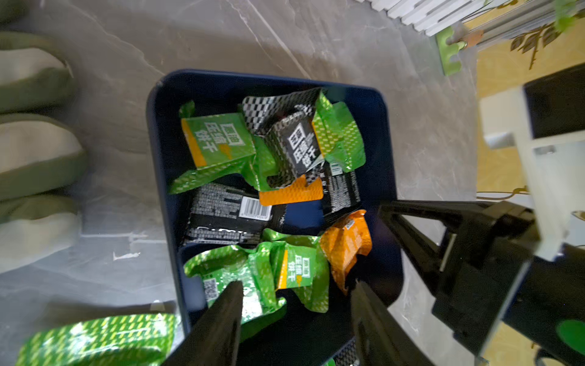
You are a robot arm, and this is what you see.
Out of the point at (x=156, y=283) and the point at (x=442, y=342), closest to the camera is the point at (x=156, y=283).
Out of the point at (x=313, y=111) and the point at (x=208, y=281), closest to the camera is the point at (x=208, y=281).
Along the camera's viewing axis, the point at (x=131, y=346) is 13 centimetres out.
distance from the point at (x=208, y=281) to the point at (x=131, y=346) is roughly 6 centimetres
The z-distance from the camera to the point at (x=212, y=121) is 14 centimetres.
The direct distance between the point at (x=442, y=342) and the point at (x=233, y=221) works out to 45 centimetres.
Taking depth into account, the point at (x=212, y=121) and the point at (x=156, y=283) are 11 centimetres apart.
